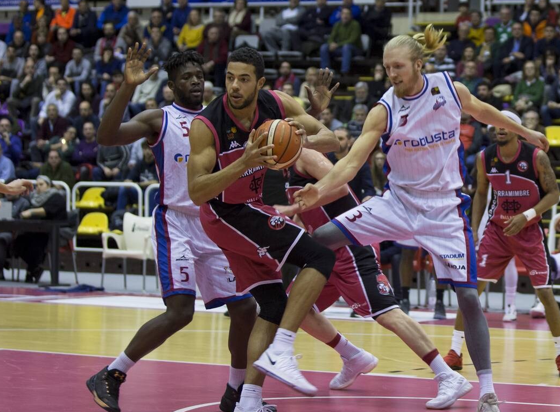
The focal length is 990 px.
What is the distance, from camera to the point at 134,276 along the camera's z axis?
16.4m

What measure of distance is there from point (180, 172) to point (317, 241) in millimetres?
944

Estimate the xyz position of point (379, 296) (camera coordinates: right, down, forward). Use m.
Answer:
(0.65, 0.59, 6.40)

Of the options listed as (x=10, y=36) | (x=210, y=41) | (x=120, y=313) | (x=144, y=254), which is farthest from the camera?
(x=10, y=36)

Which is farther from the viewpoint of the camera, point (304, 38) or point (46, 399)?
point (304, 38)

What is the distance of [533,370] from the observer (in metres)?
7.51

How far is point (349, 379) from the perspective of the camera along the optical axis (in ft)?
21.4

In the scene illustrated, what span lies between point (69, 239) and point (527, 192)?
8330 mm

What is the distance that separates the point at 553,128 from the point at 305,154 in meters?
9.45

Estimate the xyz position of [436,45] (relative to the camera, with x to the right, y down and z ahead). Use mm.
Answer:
(939, -958, 5937)

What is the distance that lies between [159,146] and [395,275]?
6.46m

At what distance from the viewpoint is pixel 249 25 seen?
20207 mm

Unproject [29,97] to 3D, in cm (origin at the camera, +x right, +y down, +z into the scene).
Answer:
(-534, -231, 2119)

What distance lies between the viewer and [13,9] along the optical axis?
24.6 m

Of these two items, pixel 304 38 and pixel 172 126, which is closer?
pixel 172 126

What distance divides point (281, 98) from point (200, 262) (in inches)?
43.9

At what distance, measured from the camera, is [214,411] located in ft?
18.6

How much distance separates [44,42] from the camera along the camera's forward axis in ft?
73.0

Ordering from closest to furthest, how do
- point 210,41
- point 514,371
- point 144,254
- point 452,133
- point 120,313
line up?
point 452,133 → point 514,371 → point 120,313 → point 144,254 → point 210,41

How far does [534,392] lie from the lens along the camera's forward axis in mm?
6445

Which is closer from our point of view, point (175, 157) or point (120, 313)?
point (175, 157)

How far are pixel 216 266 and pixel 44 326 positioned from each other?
15.1 ft

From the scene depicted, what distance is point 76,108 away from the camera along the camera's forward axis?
19661mm
